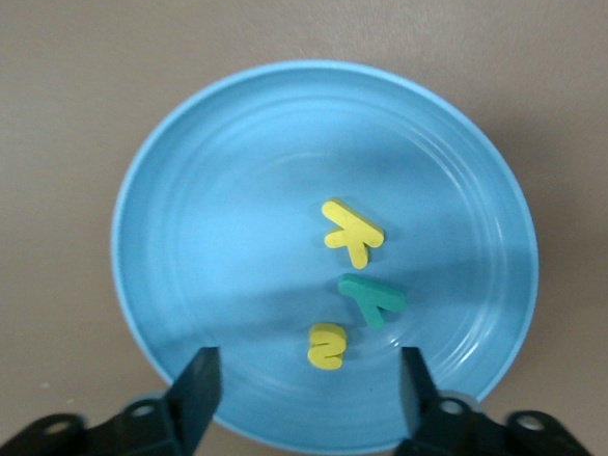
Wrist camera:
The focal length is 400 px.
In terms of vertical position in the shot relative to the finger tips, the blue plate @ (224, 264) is further up.
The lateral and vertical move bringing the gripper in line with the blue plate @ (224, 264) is 47 millimetres left and 31 millimetres up.
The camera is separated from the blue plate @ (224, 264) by 206 millimetres.
